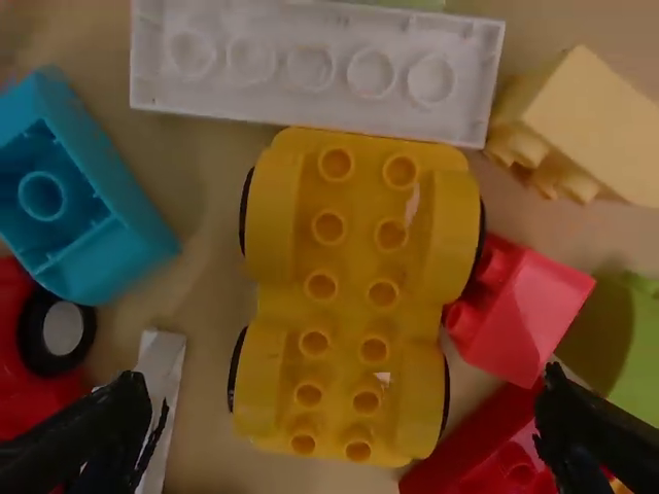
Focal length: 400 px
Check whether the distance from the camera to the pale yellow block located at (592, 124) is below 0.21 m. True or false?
true

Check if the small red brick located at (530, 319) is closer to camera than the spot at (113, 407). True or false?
false

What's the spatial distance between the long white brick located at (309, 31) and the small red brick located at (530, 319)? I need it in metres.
approx. 0.095 m

